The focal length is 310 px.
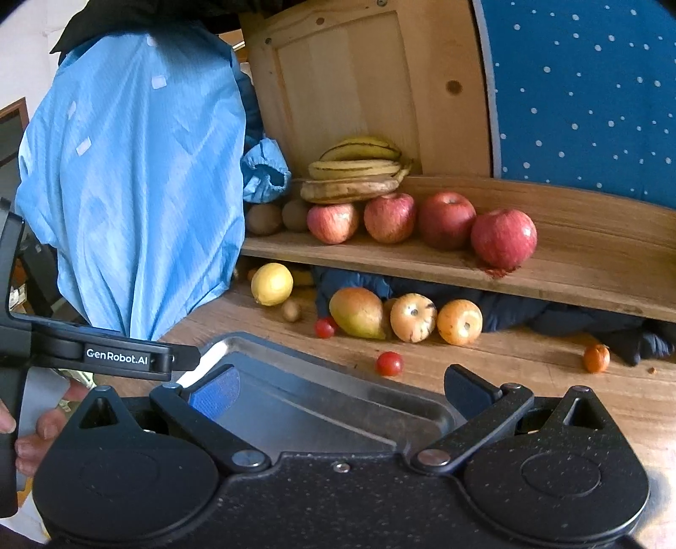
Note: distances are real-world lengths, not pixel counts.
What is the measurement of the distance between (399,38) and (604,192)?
11.71 inches

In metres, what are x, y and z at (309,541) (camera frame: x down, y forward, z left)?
(0.037, 0.035, 0.005)

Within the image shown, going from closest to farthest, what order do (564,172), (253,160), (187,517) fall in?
(187,517) < (564,172) < (253,160)

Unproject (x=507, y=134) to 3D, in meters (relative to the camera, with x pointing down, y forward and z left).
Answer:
(-0.171, 0.285, -0.182)

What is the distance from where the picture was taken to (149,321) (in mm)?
387

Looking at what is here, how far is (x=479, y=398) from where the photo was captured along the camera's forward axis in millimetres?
93

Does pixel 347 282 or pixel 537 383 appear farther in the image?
pixel 347 282

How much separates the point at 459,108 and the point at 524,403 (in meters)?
0.34

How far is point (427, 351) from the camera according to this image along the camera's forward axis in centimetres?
30.3

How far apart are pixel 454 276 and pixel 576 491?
0.892 feet

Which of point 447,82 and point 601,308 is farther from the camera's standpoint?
point 447,82

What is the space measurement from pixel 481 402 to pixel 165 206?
450mm

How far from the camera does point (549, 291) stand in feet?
0.81

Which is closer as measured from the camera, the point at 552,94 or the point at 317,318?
the point at 552,94

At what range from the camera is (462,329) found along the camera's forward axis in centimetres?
28.3

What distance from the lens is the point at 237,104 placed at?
0.42 m

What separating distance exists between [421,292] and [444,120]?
0.670ft

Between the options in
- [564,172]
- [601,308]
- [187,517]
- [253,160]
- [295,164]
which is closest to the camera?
[187,517]

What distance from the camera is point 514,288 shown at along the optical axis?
0.871 ft

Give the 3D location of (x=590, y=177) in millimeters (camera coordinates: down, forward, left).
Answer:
(-123, 252, -273)

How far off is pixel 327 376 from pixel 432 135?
29.7cm

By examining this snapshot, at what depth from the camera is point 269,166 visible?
1.363 feet

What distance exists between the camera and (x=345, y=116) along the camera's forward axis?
1.264 feet
